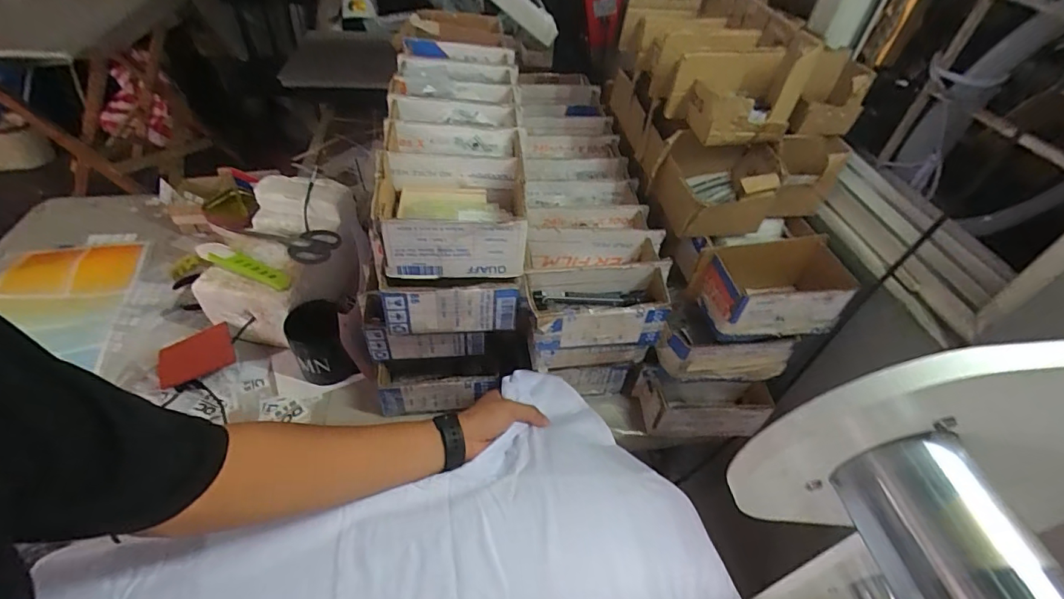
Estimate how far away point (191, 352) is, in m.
0.674
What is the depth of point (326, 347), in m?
0.641
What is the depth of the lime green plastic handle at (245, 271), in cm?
67.1
